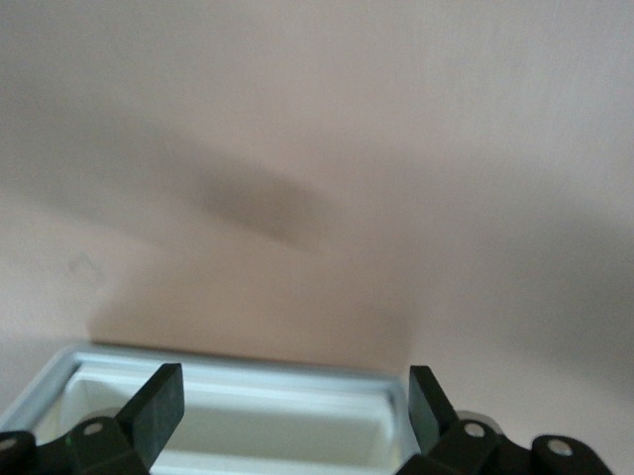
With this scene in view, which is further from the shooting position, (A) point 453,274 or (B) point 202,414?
(B) point 202,414

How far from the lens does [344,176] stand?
247mm

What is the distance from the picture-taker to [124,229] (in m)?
0.269

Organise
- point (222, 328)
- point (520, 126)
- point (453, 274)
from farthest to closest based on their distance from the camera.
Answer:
point (222, 328)
point (453, 274)
point (520, 126)

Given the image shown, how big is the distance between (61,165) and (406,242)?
235 mm

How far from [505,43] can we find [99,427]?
251 millimetres

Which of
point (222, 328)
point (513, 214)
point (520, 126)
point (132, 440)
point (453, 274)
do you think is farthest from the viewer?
point (222, 328)

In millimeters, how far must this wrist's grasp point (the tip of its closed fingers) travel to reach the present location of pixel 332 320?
140

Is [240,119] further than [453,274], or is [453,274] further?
[453,274]

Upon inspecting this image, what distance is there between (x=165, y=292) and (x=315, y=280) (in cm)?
11.6

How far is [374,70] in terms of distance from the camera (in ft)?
0.709

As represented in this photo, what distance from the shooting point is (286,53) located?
0.700 ft

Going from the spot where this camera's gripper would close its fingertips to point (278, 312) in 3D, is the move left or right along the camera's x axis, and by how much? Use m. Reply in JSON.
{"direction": "left", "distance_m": 0.022}

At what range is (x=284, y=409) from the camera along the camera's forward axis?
0.321 m

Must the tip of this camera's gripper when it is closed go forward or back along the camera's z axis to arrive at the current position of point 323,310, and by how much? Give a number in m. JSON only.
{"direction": "forward", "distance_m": 0.134}

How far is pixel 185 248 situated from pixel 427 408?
0.678 feet

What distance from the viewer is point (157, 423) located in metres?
0.129

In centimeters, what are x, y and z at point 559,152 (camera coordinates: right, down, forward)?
(14.8, -5.5, 23.5)

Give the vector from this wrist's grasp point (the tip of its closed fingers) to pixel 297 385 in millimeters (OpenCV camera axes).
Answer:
(-8, 56, 151)

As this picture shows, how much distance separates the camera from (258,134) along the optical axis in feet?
0.771

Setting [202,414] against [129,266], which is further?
[202,414]

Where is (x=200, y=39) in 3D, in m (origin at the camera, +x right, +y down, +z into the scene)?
(-0.066, -0.112, 0.211)

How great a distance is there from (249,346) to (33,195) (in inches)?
7.50

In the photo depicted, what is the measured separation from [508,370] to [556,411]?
74 millimetres

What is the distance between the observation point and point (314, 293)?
0.291m

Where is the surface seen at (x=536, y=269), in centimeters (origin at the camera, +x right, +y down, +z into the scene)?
(15.7, 2.0, 27.6)

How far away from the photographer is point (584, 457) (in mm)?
94
